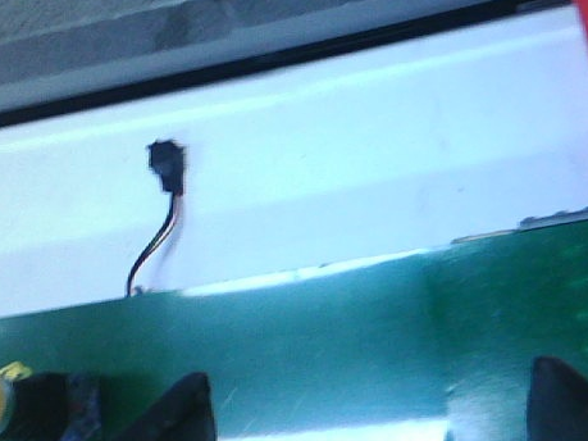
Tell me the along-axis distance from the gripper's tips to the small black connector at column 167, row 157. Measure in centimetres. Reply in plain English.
Along the tool axis, the small black connector at column 167, row 157 sits beyond the tool tip by 31.8 cm.
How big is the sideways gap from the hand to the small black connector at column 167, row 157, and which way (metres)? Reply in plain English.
Centering the tool tip on the small black connector at column 167, row 157 calls for a sideways translation of 0.133 m left.
